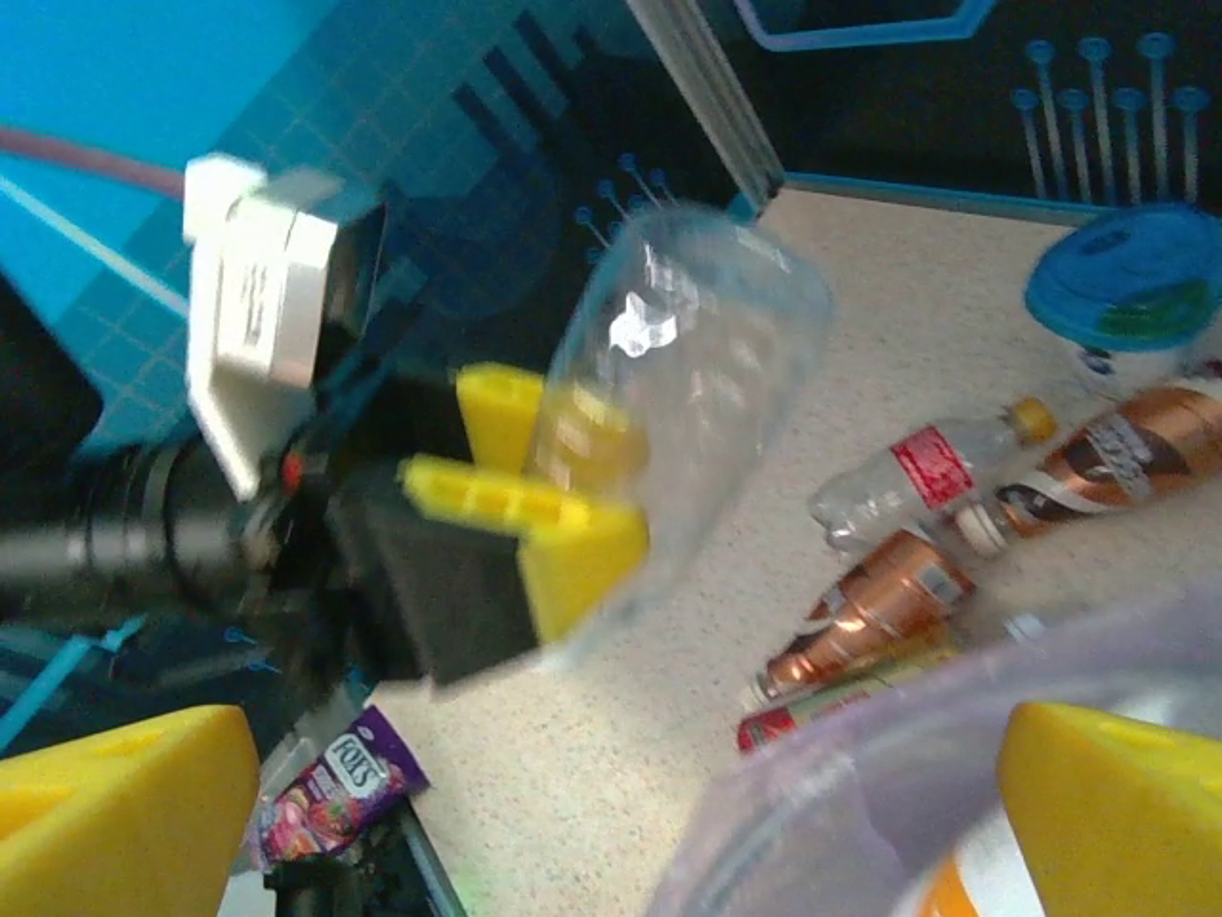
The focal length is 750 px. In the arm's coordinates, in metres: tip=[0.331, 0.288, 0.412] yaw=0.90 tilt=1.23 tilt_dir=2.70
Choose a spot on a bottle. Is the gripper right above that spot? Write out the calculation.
Bottle: at (697, 363)
Where the gripper would land: below the image
Gap right in the image ≈ 0.005 m
Gap up in the image ≈ 0.091 m
Image right, in the arm's axes = (cos(yaw), sin(yaw)) = (cos(0.90), sin(0.90)) = (0.622, 0.783)
Image up, in the arm's axes = (-sin(yaw), cos(yaw)) = (-0.783, 0.622)
Move = gap right × image right + gap up × image up = 0.005 × (0.622, 0.783) + 0.091 × (-0.783, 0.622) = (-0.068, 0.061) m
Target = tip + move = (0.331, 0.288) + (-0.068, 0.061) = (0.263, 0.349) m
Distance to move = √((-0.068)² + 0.061²) = 0.091 m
Lined up (within 0.02 m)? 0.091 ≥ 0.02, so no
